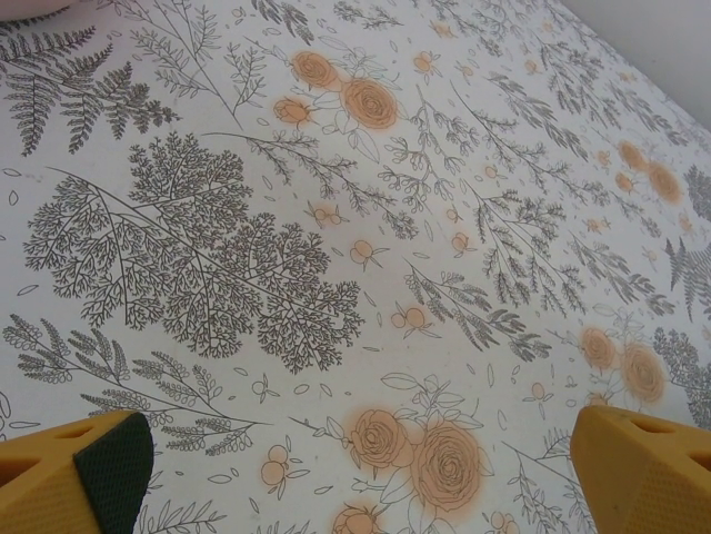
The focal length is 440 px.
gripper lateral delta to the flowered table cloth located at 353,239 - 2 mm left
gripper approach distance the flowered table cloth located at 353,239 - 159 mm
